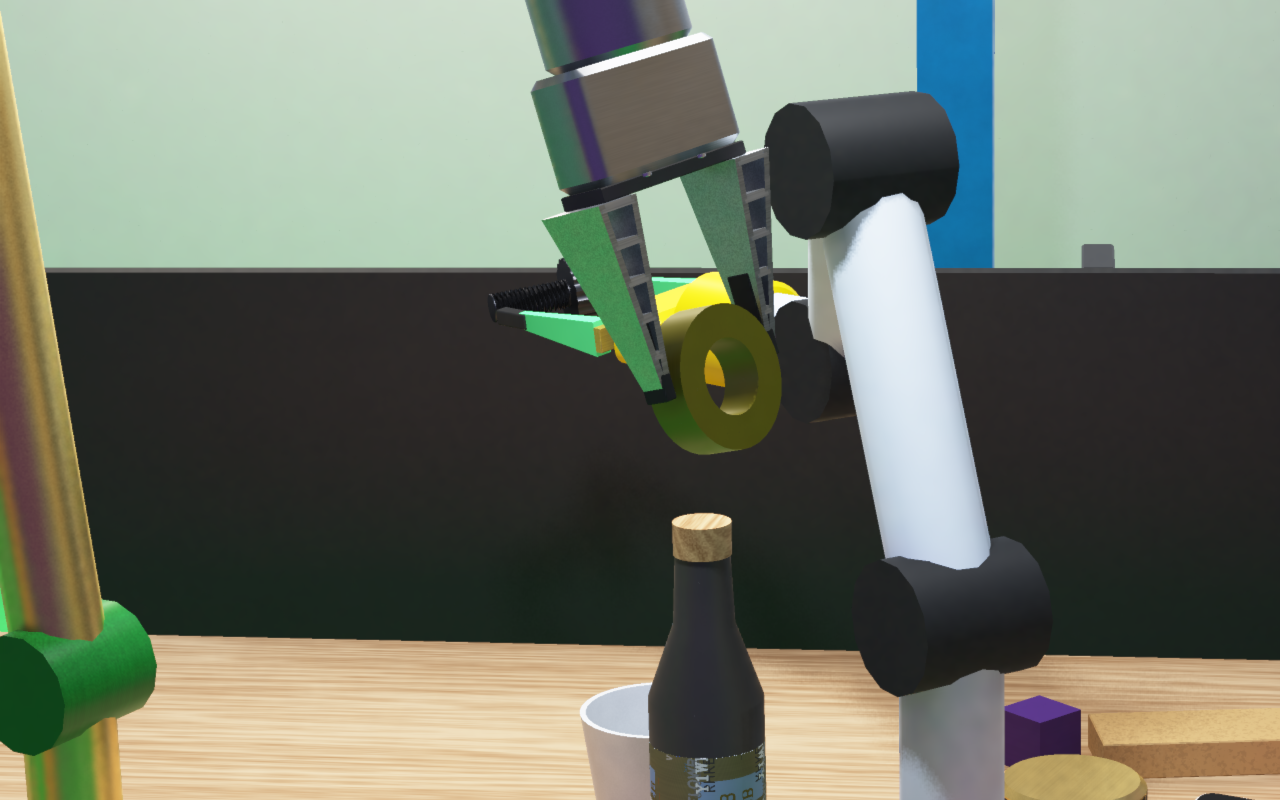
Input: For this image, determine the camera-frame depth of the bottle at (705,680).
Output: ~139 centimetres.
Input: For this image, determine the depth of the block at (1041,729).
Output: ~166 centimetres.
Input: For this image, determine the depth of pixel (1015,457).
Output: ~200 centimetres.
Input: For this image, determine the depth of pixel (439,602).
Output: ~210 centimetres.
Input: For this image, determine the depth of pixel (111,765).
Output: ~137 centimetres.
